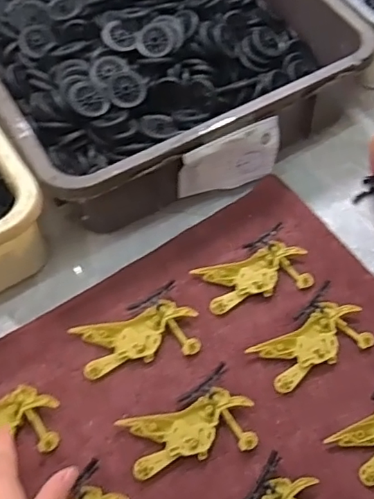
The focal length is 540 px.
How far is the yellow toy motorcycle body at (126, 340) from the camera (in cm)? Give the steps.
Edges: (81, 340), (196, 311)
Real span ≈ 10.5 cm
Apparent span = √((196 - 81)² + (340 - 311)²) = 119 px
Distance = focal length · real span / apparent span = 540 · 10.5 / 119 = 47.6 cm
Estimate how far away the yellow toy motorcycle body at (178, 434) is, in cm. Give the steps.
Edges: (132, 470), (257, 435)
Real span ≈ 10.6 cm
Apparent span = √((257 - 132)² + (470 - 435)²) = 130 px
Distance = focal length · real span / apparent span = 540 · 10.6 / 130 = 44.0 cm
